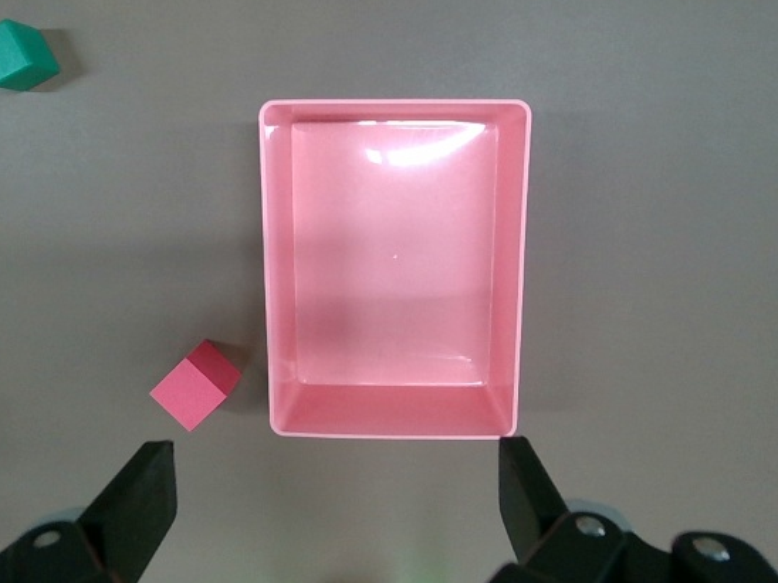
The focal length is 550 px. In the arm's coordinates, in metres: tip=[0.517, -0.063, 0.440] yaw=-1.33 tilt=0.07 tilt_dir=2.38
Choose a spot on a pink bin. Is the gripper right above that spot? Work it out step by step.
Pink bin: pixel (396, 277)
Spot straight below the gripper: (384, 239)
Error right in the picture ~ 0.013 m
Error up in the picture ~ -0.042 m
Picture right, in the arm's axes = (cos(yaw), sin(yaw)) = (cos(-1.33), sin(-1.33)) = (0.238, -0.971)
Picture up, in the arm's axes = (-sin(yaw), cos(yaw)) = (0.971, 0.238)
Move = error right * picture right + error up * picture up = 0.013 * (0.238, -0.971) + (-0.042) * (0.971, 0.238) = (-0.038, -0.023) m
Goal = tip + move = (0.517, -0.063) + (-0.038, -0.023) = (0.479, -0.086) m
Length of the move = sqrt((-0.038)**2 + (-0.023)**2) = 0.044 m
Lined up (within 0.02 m)? 0.044 >= 0.02, so no
